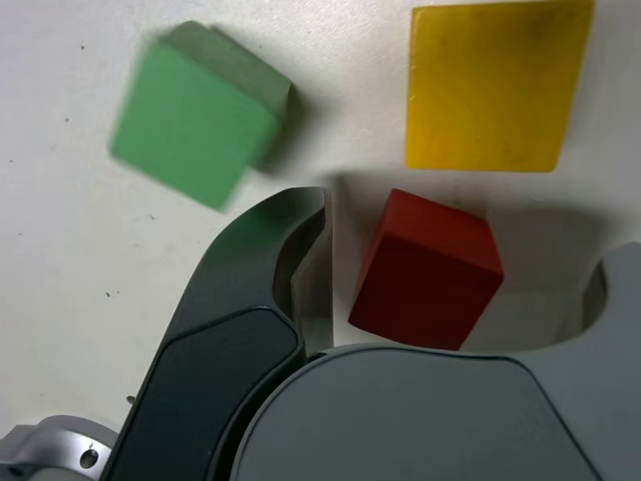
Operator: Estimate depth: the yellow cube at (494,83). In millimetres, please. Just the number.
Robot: 108
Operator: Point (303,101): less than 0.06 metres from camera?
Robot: No.
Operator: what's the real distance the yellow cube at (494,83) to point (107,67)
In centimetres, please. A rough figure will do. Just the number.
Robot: 14
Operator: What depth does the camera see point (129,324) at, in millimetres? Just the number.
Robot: 227
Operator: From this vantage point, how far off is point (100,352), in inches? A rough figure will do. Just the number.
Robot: 10
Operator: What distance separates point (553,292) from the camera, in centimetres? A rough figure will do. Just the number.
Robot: 16
